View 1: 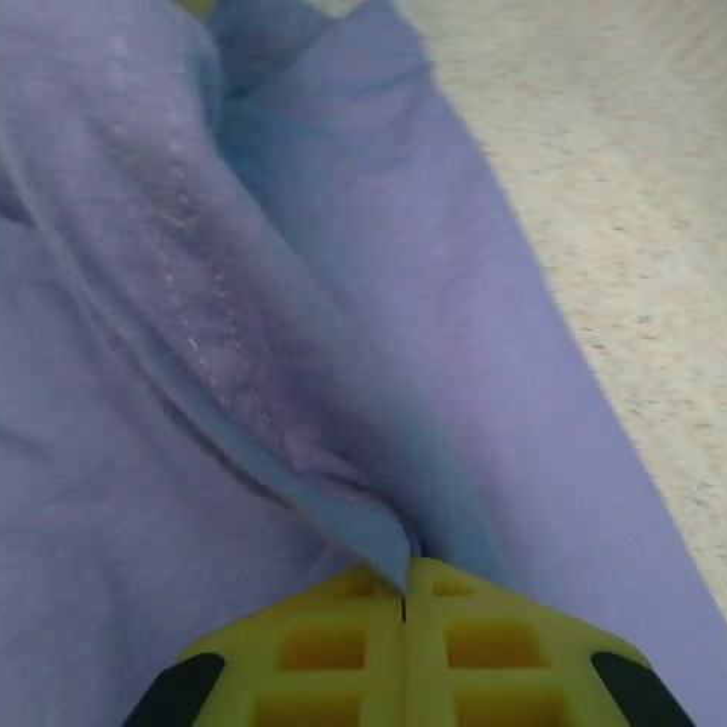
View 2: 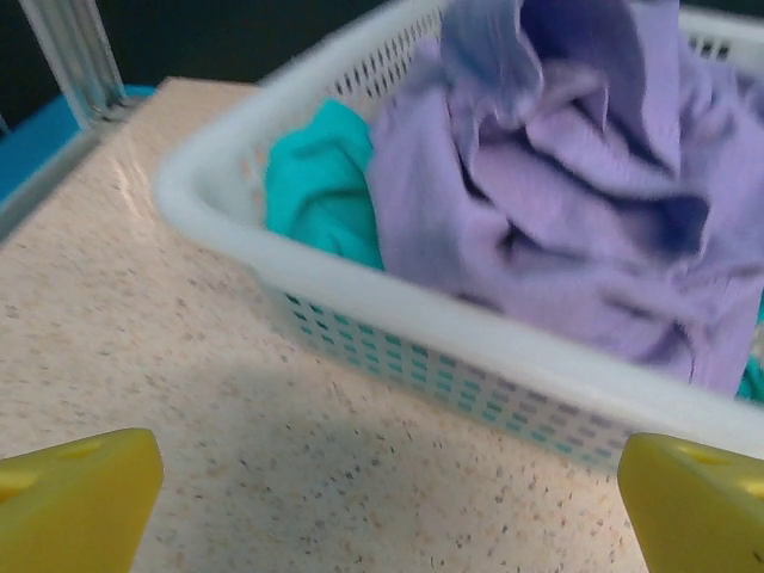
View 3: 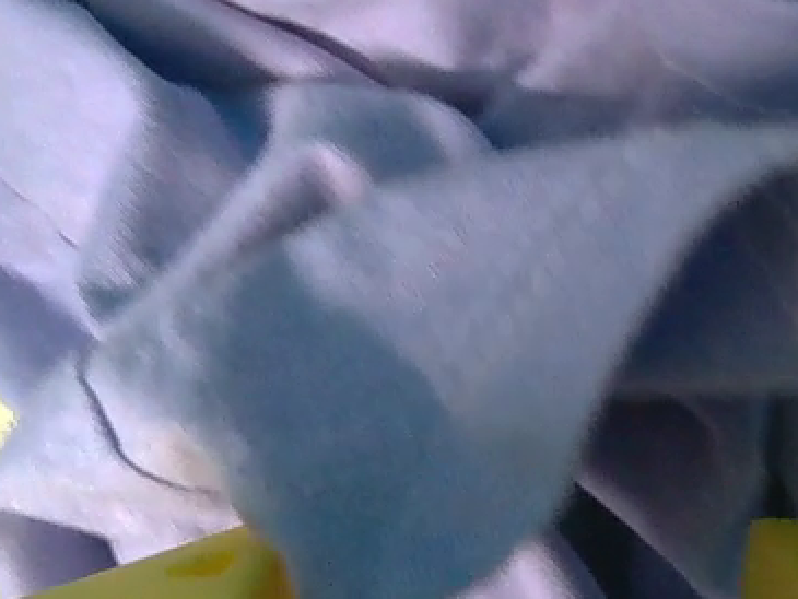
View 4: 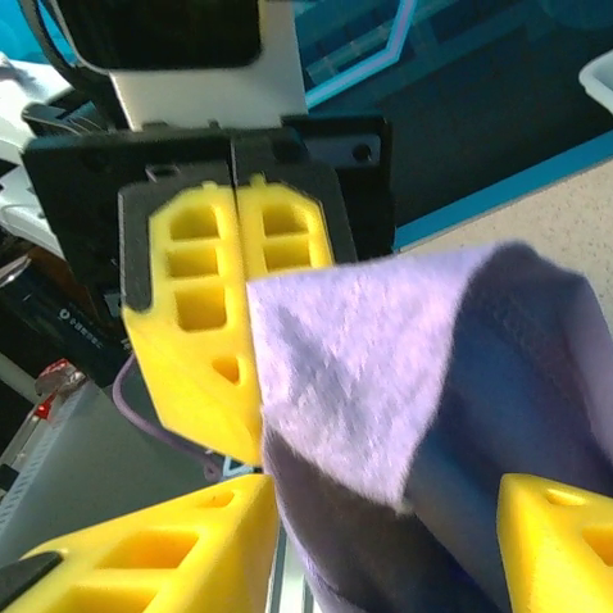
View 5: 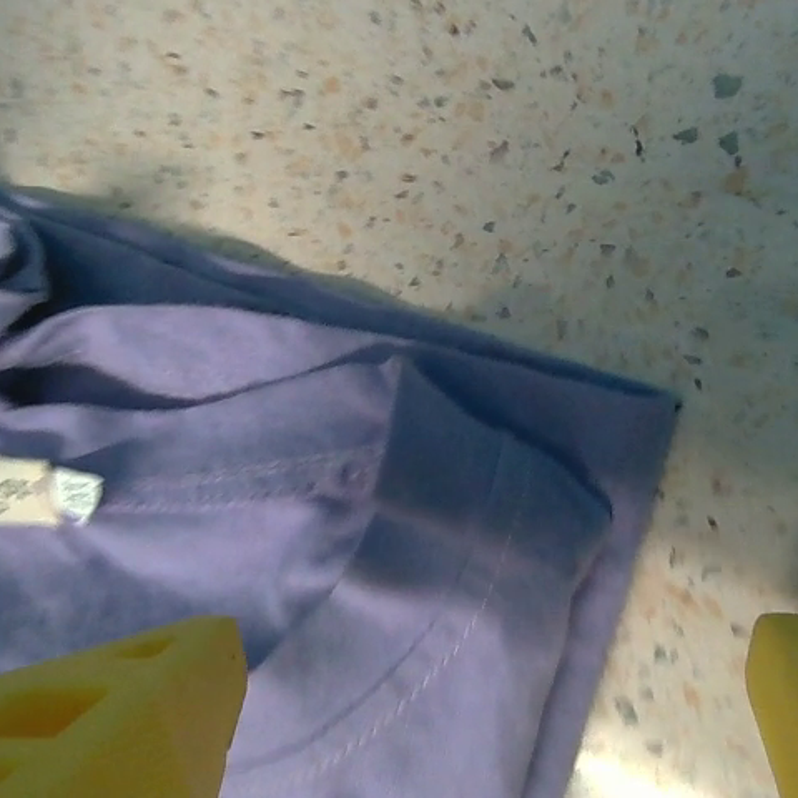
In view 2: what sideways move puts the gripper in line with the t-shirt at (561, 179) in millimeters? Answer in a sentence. With respect to the gripper tips, the lateral displacement of the t-shirt at (561, 179) is 53 millimetres right.
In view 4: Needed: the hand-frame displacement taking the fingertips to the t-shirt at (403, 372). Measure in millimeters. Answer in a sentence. To land the fingertips on the t-shirt at (403, 372), translate the gripper 3 millimetres right, 27 millimetres up and 1 millimetre forward.
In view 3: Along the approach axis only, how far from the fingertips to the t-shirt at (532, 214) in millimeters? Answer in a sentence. Ignoring sideways offset, the t-shirt at (532, 214) is ahead of the fingertips along the gripper's pointing direction by 11 millimetres.
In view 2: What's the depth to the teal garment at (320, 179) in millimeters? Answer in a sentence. The picture puts the teal garment at (320, 179) at a depth of 177 millimetres.
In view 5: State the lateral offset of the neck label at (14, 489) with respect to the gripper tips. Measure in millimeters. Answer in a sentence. Laterally, the neck label at (14, 489) lies away from the gripper tips by 98 millimetres left.
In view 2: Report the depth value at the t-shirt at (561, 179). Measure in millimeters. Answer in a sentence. The t-shirt at (561, 179) appears at a camera distance of 143 millimetres.
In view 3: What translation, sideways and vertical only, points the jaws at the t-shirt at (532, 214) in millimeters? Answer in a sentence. The alignment correction needed for the t-shirt at (532, 214) in the gripper's frame is 1 millimetre right and 37 millimetres up.
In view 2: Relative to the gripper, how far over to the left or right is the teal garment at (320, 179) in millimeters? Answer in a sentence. The TCP must translate sideways to align with the teal garment at (320, 179), by 27 millimetres left.
